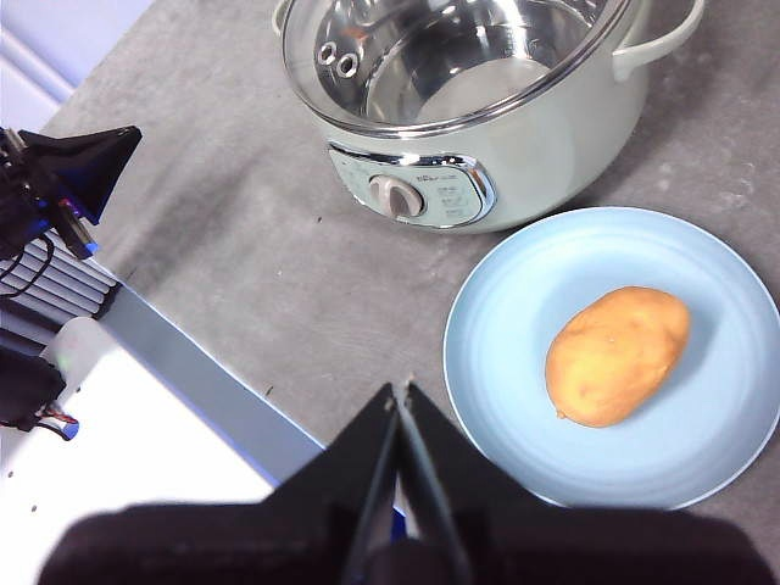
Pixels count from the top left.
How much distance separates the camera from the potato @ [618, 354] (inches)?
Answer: 11.9 inches
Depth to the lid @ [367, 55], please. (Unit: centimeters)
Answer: 45.2 centimeters
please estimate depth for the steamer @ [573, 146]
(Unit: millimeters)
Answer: 347 millimeters
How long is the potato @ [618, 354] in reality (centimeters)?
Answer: 9.4 centimeters
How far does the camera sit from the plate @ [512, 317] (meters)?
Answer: 0.392 meters
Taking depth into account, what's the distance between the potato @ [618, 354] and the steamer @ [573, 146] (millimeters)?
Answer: 133 millimeters
